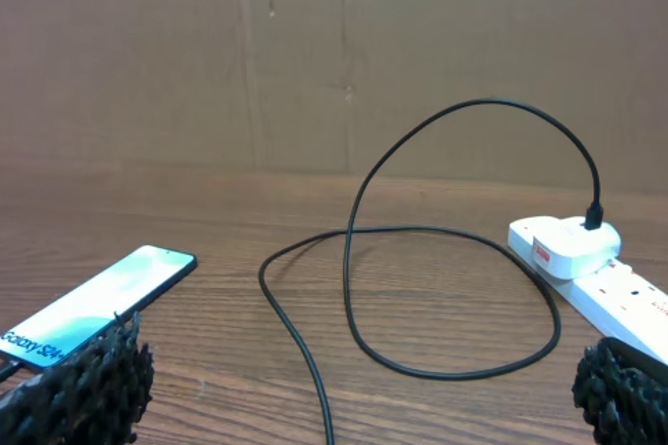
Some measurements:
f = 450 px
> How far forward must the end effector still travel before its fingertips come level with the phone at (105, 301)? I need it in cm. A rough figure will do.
24 centimeters
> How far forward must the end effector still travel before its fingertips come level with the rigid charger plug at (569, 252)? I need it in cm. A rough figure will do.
24 centimeters
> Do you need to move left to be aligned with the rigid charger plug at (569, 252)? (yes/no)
No
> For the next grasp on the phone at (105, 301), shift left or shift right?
Left
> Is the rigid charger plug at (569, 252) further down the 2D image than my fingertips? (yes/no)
No
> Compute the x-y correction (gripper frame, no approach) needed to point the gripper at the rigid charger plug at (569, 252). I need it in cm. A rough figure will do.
16 centimeters to the right, 12 centimeters down
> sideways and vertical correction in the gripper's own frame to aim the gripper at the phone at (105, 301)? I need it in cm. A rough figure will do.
24 centimeters to the left, 18 centimeters down
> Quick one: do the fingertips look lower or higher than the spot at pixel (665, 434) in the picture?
Higher
